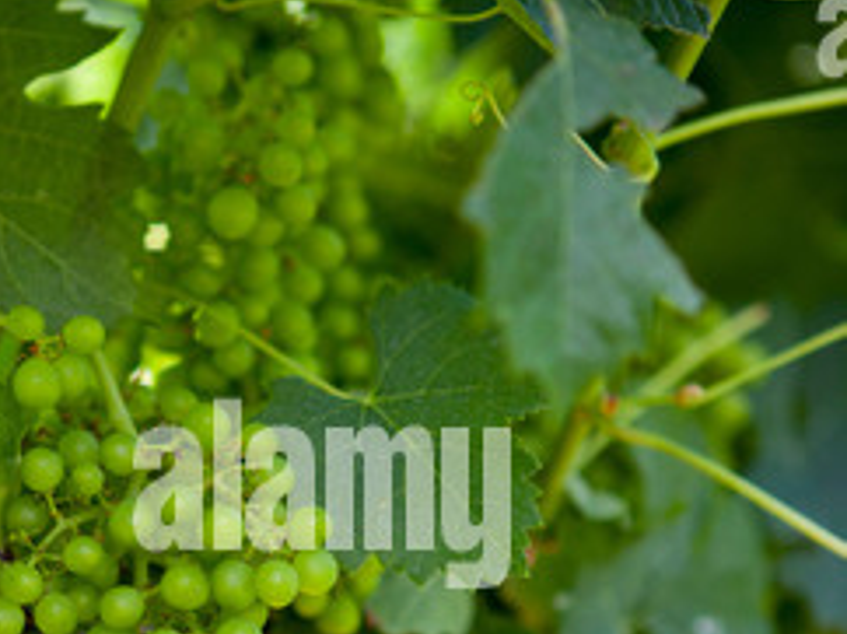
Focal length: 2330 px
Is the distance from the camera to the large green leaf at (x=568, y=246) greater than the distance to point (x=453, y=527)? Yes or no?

No.

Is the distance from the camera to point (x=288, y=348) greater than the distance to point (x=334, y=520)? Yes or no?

Yes.

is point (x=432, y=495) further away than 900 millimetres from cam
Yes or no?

No.

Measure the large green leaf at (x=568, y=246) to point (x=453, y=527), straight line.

Estimated: 108 millimetres.

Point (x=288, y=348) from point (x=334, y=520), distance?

They're about 103 millimetres apart.

